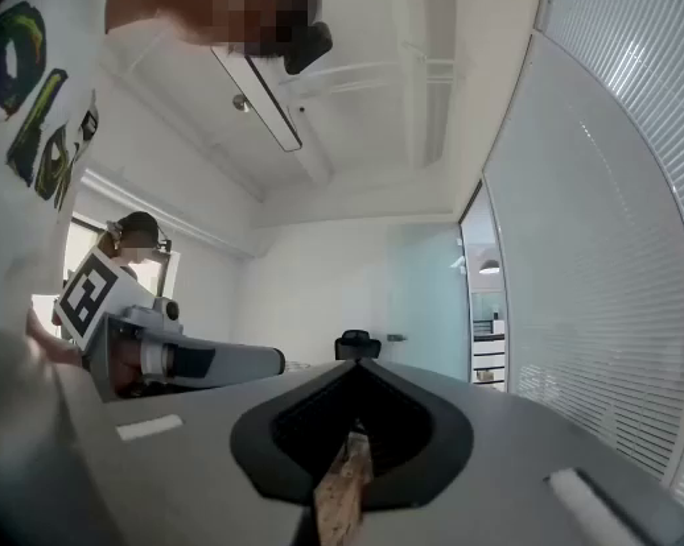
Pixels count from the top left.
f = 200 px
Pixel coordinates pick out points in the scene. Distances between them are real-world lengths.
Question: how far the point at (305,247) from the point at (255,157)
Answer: 1.51 metres

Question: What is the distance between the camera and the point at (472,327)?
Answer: 1.85 metres

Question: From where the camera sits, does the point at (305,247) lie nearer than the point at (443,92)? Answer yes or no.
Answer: no

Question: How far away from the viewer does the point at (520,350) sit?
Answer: 0.87 metres

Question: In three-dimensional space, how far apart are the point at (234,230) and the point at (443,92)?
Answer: 3.25 metres

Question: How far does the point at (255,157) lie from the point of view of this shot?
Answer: 2.53 metres

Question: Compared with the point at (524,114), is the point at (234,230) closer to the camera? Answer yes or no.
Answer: no

